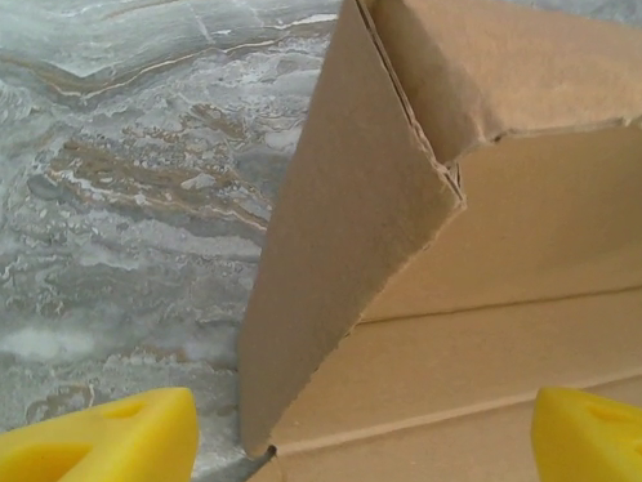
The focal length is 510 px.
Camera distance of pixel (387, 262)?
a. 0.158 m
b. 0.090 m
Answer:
b
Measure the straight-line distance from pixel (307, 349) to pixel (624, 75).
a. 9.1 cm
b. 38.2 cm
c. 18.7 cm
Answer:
a
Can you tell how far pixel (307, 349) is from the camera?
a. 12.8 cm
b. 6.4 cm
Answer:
a
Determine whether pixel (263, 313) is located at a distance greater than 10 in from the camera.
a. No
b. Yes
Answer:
a
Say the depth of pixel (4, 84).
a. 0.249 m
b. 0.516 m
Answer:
a
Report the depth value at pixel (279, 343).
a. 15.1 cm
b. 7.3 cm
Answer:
a
